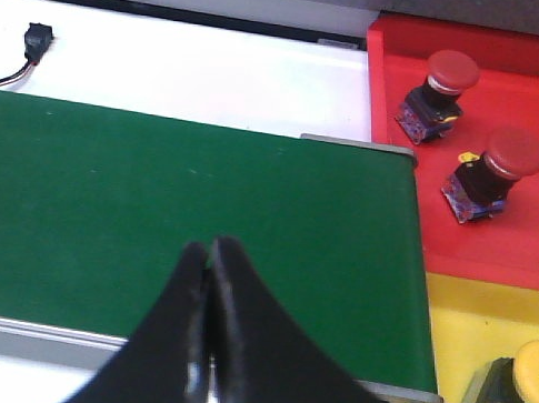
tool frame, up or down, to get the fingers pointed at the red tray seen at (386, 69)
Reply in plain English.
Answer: It's down.
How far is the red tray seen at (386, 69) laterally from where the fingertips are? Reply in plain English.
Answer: 16.1 centimetres right, more or less.
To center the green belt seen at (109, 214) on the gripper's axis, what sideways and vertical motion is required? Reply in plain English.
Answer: Shift 6.1 centimetres left and 8.7 centimetres down.
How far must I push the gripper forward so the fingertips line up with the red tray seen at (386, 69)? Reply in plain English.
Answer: The red tray seen at (386, 69): 40.0 centimetres.
